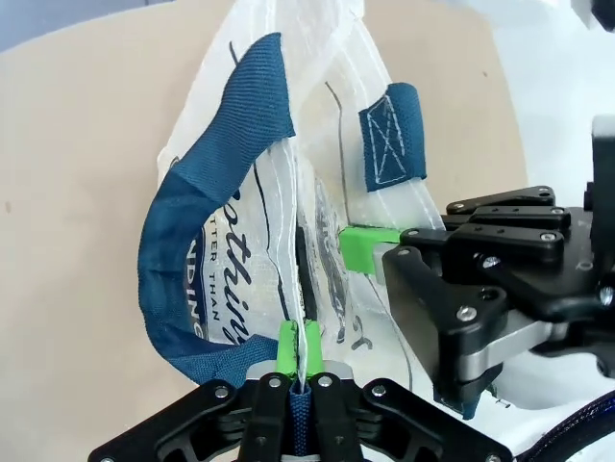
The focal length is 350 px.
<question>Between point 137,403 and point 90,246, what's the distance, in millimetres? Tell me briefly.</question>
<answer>Measured in 3D, the distance from point 137,403 to point 90,246 is 194 millimetres.</answer>
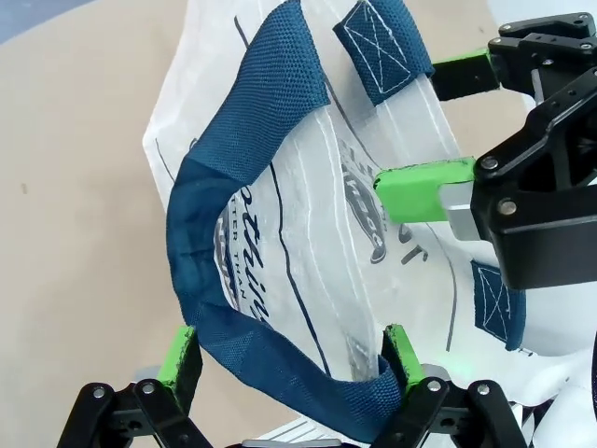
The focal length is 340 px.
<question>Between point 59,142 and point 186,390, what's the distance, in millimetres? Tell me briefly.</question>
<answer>Measured in 3D, the distance from point 59,142 to point 186,390 is 310 millimetres.</answer>
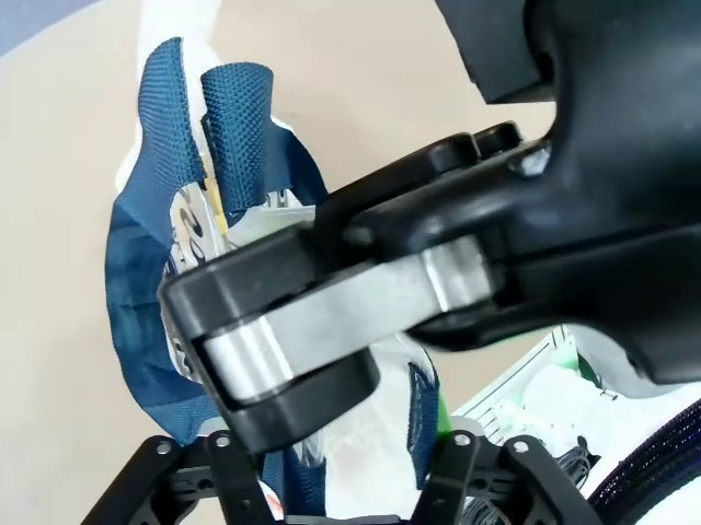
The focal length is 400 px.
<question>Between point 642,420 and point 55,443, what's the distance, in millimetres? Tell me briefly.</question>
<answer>Measured in 3D, the distance from point 642,420 to point 55,443 is 835 millimetres.</answer>
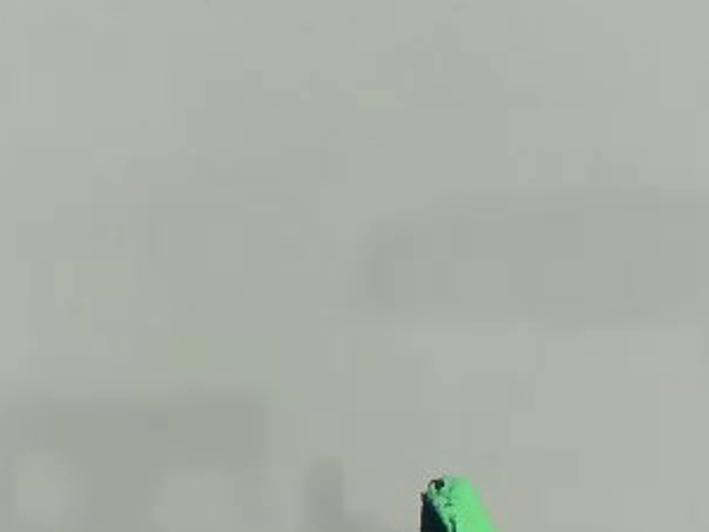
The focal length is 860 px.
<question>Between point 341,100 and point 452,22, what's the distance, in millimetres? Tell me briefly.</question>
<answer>Measured in 3D, the distance from point 341,100 to point 452,22 is 46 millimetres.</answer>
